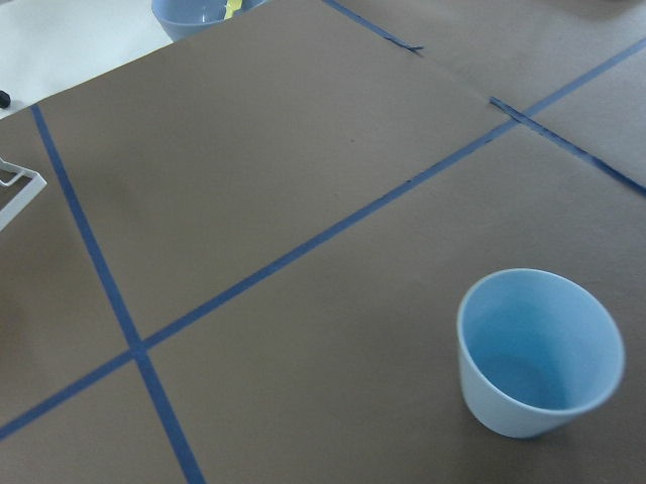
From the camera's point of view, which is nearer: the spot at pixel [541, 39] or the spot at pixel [590, 380]?
1. the spot at pixel [590, 380] 2. the spot at pixel [541, 39]
1. the spot at pixel [590, 380]
I'd like the distance from the camera to the spot at pixel [542, 30].
1. 52.3 centimetres 2. 24.5 centimetres
1. 52.3 centimetres
Report the depth value at the spot at pixel [221, 439].
1. 90.6 centimetres 2. 31.0 centimetres 3. 53.0 centimetres
2. 31.0 centimetres
Now determine: the spot at pixel [460, 249] or the spot at pixel [139, 204], which is farther from the camera?
1. the spot at pixel [139, 204] 2. the spot at pixel [460, 249]
1. the spot at pixel [139, 204]
Please report the distance between the lens and the spot at pixel [521, 435].
1. 27.2 centimetres 2. 16.5 centimetres
1. 27.2 centimetres
Tell me how far it is between the spot at pixel [541, 39] and the spot at pixel [521, 435].
1. 30.5 centimetres 2. 43.2 centimetres 3. 21.6 centimetres 4. 61.0 centimetres
2. 43.2 centimetres
